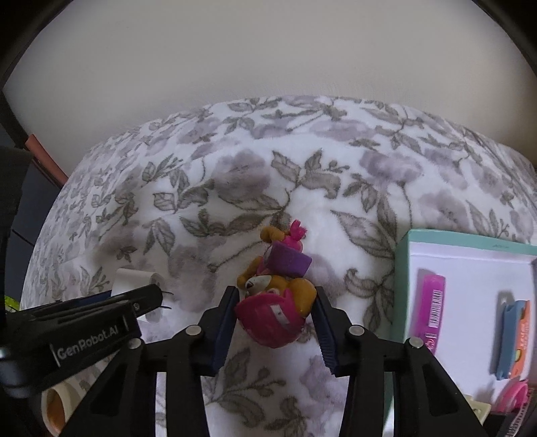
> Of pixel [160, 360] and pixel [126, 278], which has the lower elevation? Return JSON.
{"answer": "pixel [126, 278]"}
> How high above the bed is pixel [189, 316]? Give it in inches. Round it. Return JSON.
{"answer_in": 0}
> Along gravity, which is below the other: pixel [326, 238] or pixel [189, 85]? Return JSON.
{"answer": "pixel [326, 238]"}
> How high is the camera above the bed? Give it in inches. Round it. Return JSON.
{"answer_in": 6}
